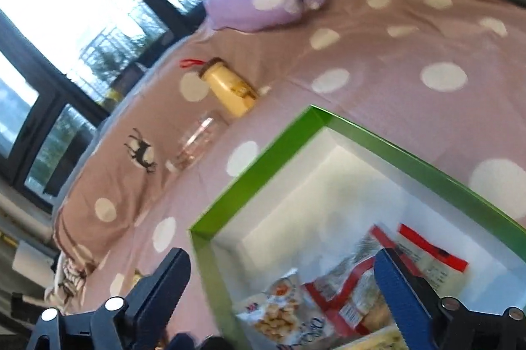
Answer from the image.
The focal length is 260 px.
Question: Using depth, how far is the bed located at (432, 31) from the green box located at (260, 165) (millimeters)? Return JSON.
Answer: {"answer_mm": 394}

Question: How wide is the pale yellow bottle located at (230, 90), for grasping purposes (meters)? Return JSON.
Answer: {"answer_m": 0.067}

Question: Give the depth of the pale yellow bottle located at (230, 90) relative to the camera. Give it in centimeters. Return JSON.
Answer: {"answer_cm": 50.7}

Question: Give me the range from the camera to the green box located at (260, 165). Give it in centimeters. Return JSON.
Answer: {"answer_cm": 28.4}

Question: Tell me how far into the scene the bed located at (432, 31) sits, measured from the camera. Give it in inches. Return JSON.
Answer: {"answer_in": 13.9}

